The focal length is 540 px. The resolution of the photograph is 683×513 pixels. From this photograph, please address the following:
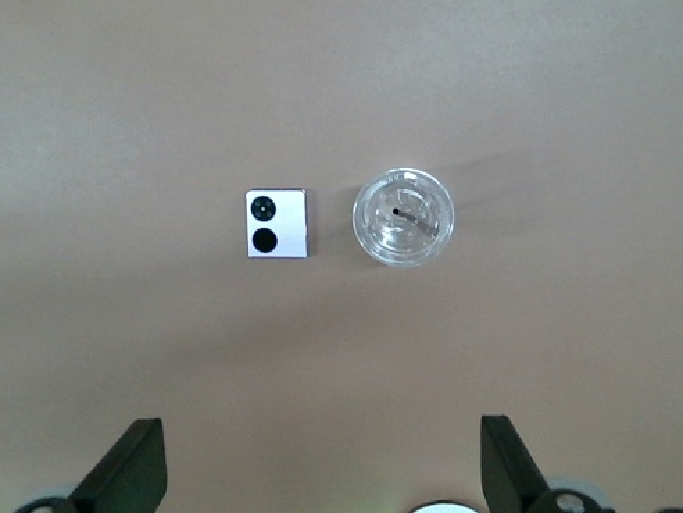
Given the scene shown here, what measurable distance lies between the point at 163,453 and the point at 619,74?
631 mm

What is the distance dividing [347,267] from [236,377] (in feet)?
0.712

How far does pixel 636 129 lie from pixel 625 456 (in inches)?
16.63

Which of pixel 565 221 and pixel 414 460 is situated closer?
pixel 565 221

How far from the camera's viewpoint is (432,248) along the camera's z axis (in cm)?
51.9

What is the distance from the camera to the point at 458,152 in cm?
63.5

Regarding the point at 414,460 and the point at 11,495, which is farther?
the point at 11,495

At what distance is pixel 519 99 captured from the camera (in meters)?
0.613

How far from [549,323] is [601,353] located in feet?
0.258

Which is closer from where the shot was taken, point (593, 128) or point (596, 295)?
point (593, 128)

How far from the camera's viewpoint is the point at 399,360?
707 millimetres

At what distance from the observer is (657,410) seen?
0.683 m

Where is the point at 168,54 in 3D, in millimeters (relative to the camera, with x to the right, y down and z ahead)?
(-210, -246, 648)

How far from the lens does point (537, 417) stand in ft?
2.308

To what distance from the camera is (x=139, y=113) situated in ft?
2.196

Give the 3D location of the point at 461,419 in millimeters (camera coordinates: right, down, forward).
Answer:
(160, 215, 716)

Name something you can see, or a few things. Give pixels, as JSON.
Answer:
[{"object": "clear cup", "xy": [404, 218]}]

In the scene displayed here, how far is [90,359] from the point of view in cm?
75.6
